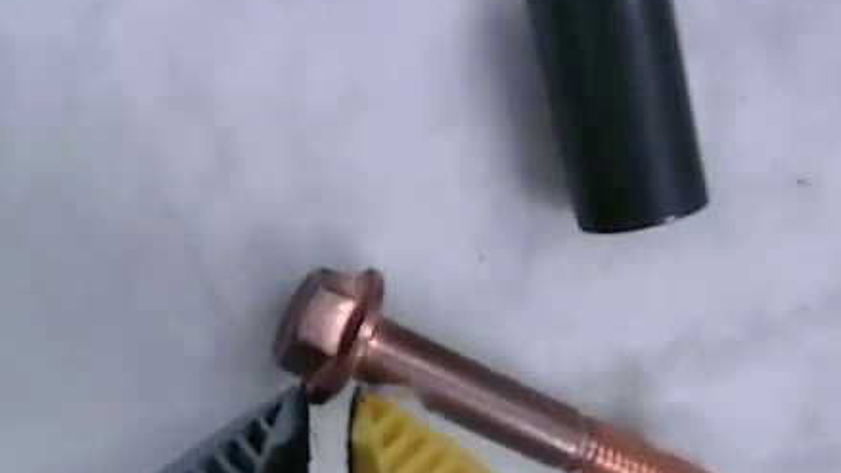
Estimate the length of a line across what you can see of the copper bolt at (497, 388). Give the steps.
True size ≈ 6.7 cm
Edge pixels: (286, 310), (670, 452)
Size in pixels = √((670 - 286)² + (452 - 310)²) = 409 px
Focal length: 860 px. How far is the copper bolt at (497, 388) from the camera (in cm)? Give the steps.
Depth = focal length · true size / size in pixels = 860 · 6.7 / 409 = 14.1 cm
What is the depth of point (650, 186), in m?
0.118
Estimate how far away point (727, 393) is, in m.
0.141
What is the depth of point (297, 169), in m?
0.130
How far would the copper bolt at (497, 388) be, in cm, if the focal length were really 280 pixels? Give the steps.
Depth = focal length · true size / size in pixels = 280 · 6.7 / 409 = 4.6 cm
